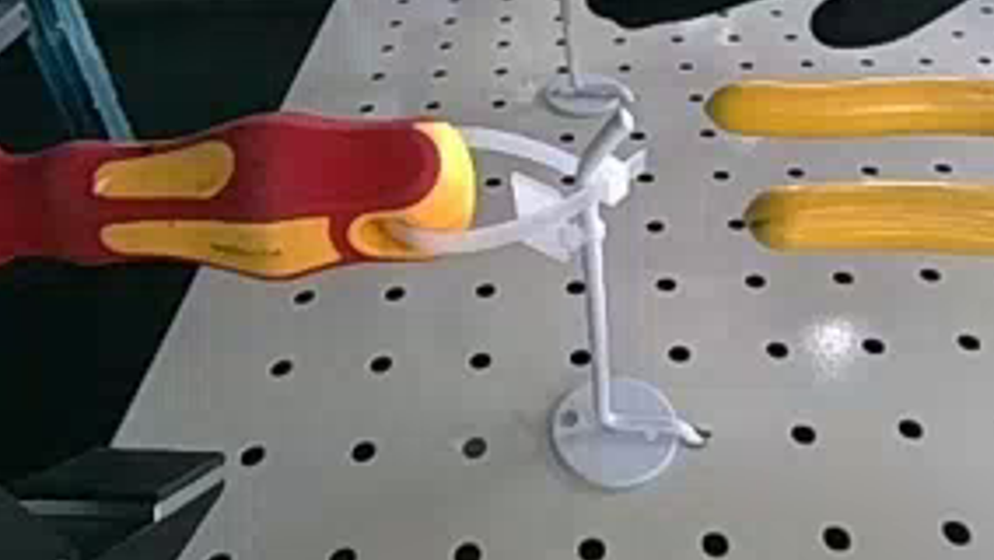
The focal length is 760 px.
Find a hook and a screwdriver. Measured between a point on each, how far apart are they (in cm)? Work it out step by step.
Hook: pixel (600, 302), depth ≈ 16.7 cm
Screwdriver: pixel (309, 169), depth ≈ 13.1 cm
Offset across the image ≈ 5.8 cm
Depth offset = 16.7 − 13.1 = 3.6 cm
Distance = √(offset across the image² + depth offset²) = √(5.8² + 3.6²) = 6.8 cm
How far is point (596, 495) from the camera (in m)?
0.189
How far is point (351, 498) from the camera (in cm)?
18.8
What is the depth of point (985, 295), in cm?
24.1
